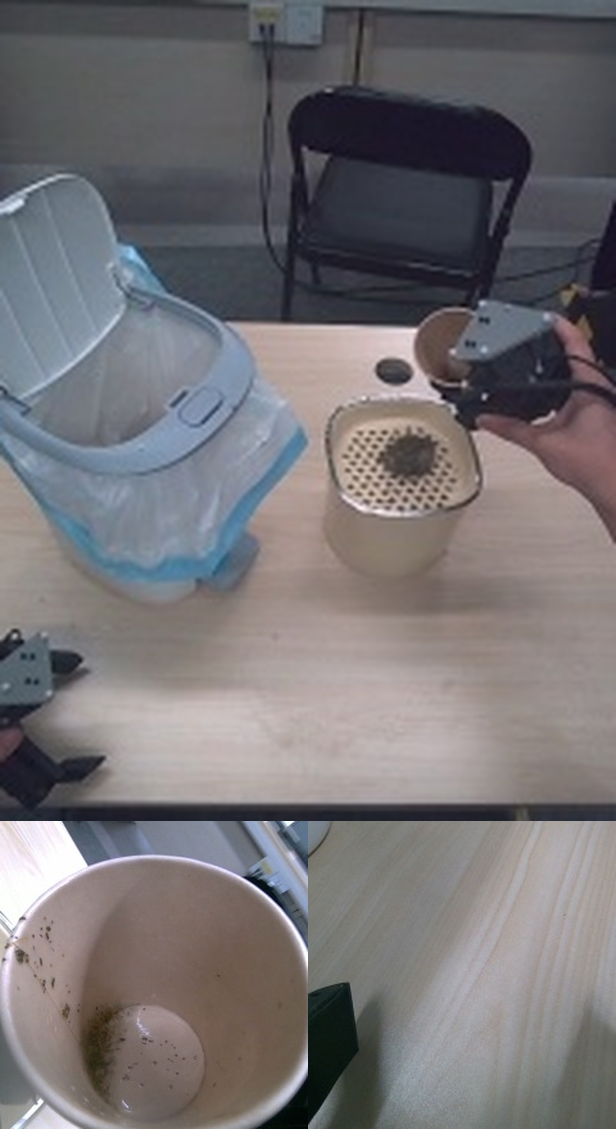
[request] Need the farther of pixel (x=34, y=873) and pixel (x=294, y=897) from the camera. Answer in a sentence.
[reply] Pixel (x=294, y=897) is further away.
[request] Find the distance between pixel (x=218, y=860) and the camera. Answer in a sentence.
[reply] It's about 4.7 ft away.
[request] What's the extra depth of pixel (x=112, y=843) beyond pixel (x=249, y=855)? Answer in a sentence.
[reply] Pixel (x=112, y=843) is farther by 1.3 ft.
[request] How far is it from pixel (x=34, y=873) over to pixel (x=112, y=843)? Tell me briefly.
[reply] Close to 5.1 ft.
[request] depth of pixel (x=97, y=857)
Tell me briefly.
[reply] Around 5.2 ft.
[request] Work out how far pixel (x=231, y=849) is from the camera's viewpoint. Tell me briefly.
[reply] Looks like 4.5 ft.
